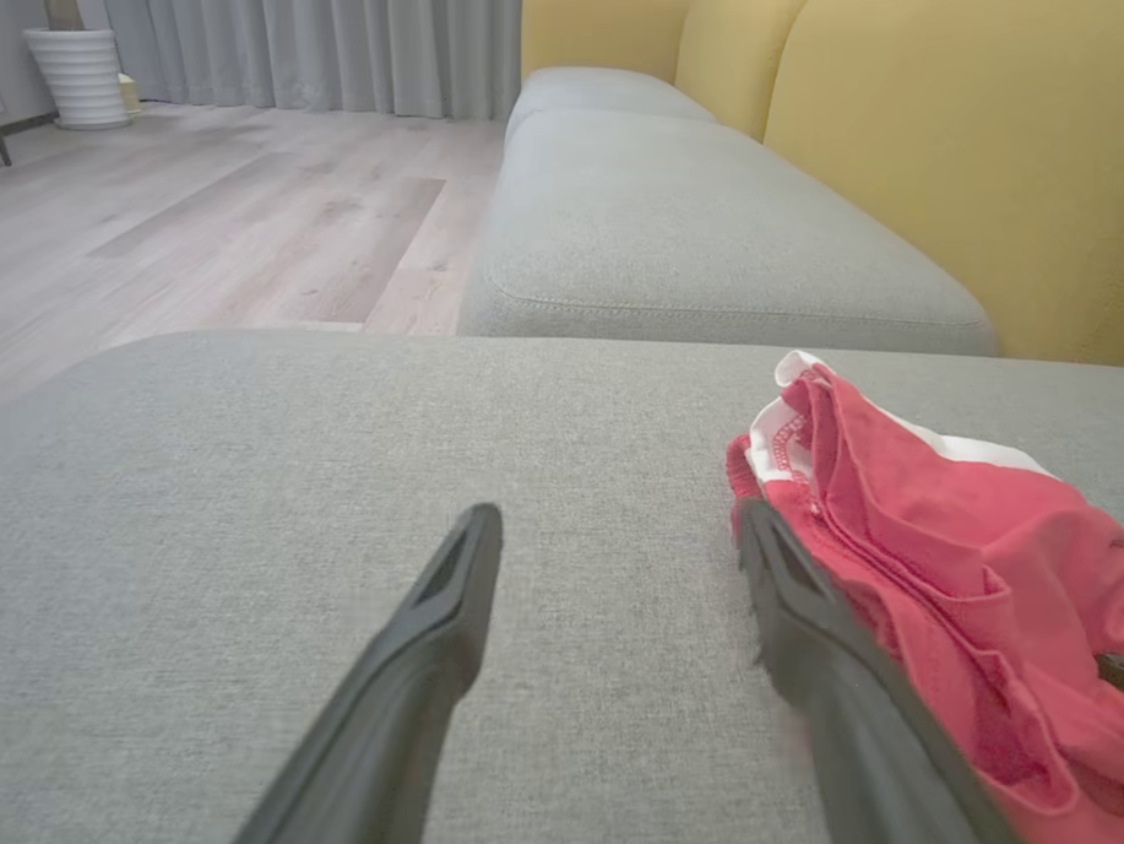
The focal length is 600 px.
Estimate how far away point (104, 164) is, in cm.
202.4
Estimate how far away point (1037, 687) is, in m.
0.16
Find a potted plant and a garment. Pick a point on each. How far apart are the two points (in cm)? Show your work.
Potted plant: at (72, 50), depth ≈ 231.2 cm
Garment: at (988, 572), depth ≈ 16.3 cm
Difference across the image ≈ 290.5 cm
Depth difference = 231.2 − 16.3 = 214.9 cm
Distance = √(difference across the image² + depth difference²) = √(290.5² + 214.9²) = 361.3 cm
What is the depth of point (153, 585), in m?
0.21
